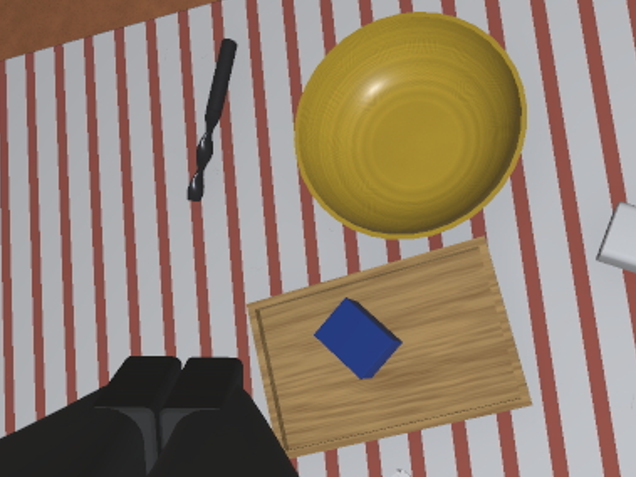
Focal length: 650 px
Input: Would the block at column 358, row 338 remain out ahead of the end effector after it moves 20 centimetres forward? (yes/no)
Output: Yes.
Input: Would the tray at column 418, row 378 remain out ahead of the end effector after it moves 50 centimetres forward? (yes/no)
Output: No.
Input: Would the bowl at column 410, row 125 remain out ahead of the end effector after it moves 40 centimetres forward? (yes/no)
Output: No.
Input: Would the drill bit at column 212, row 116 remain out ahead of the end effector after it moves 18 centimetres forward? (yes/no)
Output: Yes.
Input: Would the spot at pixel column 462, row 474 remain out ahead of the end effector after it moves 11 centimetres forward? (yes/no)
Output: Yes.
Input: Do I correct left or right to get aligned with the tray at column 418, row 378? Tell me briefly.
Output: Horizontally, the tray at column 418, row 378 is offset from the gripper to the right.
